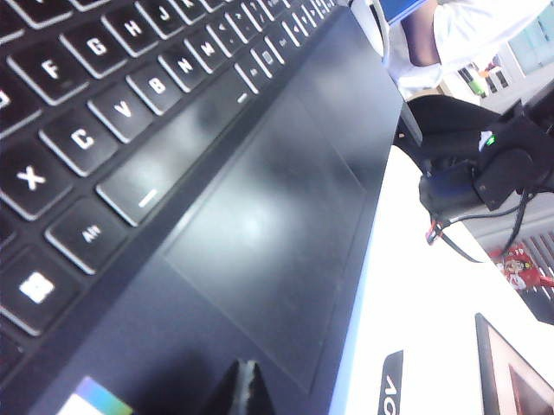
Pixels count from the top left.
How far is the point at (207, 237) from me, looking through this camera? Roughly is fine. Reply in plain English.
It's about 11 centimetres away.

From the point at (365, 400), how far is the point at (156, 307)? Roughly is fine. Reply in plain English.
roughly 22 centimetres

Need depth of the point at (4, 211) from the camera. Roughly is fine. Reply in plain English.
Close to 7 centimetres.

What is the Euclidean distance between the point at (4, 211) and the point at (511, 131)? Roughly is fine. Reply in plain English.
Roughly 43 centimetres.

